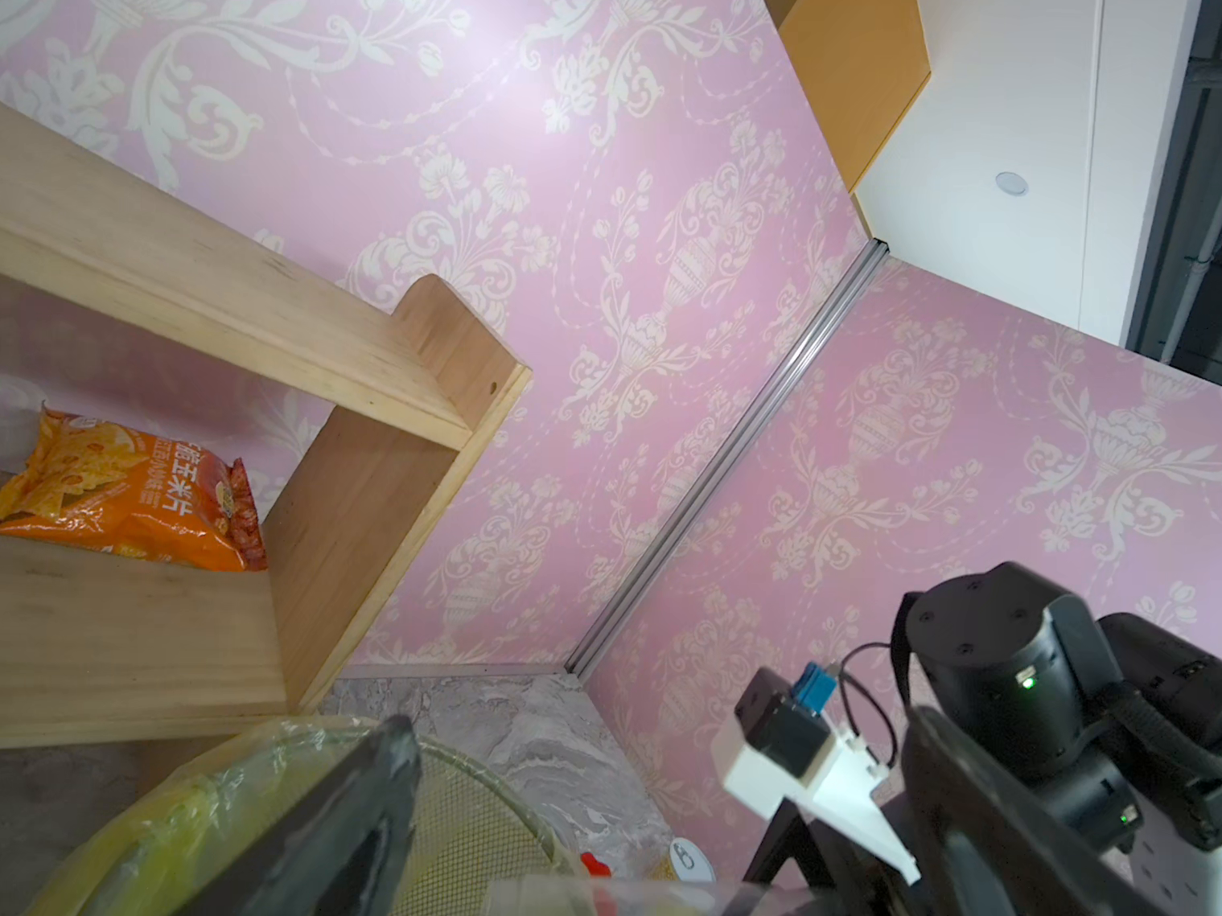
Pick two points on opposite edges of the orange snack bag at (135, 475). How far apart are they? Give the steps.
Actual span ≈ 8.8 cm
Edge pixels: (121, 555), (143, 432)
Apparent span = √((143 − 121)² + (555 − 432)²) = 125 px
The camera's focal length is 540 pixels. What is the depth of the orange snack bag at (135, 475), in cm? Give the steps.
Depth = focal length × actual span / apparent span = 540 × 8.8 / 125 = 38.0 cm
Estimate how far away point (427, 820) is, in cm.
33.6
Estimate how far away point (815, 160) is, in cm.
81.2
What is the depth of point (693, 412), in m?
0.926
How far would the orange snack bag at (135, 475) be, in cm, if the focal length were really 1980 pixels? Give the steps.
Depth = focal length × actual span / apparent span = 1980 × 8.8 / 125 = 139.4 cm
